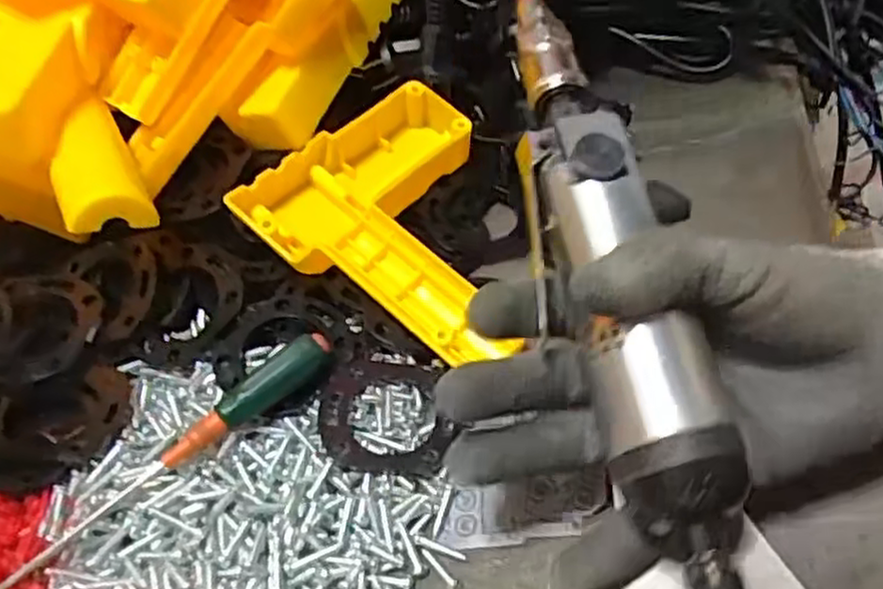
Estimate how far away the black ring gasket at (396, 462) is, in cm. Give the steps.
Edge pixels: (317, 430), (455, 430)
Actual size ≈ 5.7 cm
Size in pixels = 455 − 317 = 138 px
Focal length ≈ 750 px
Distance = focal length × actual size ÷ size in pixels = 750 × 5.7 ÷ 138 = 31.0 cm
